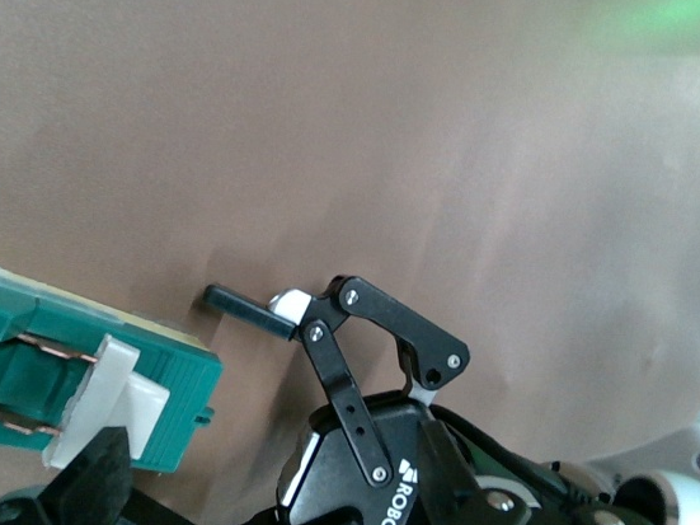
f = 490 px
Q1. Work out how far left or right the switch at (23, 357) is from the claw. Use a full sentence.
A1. Centering the tool tip on the switch at (23, 357) calls for a sideways translation of 7 centimeters left.

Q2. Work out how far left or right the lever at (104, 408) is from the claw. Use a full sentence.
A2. Centering the tool tip on the lever at (104, 408) calls for a sideways translation of 5 centimeters left.

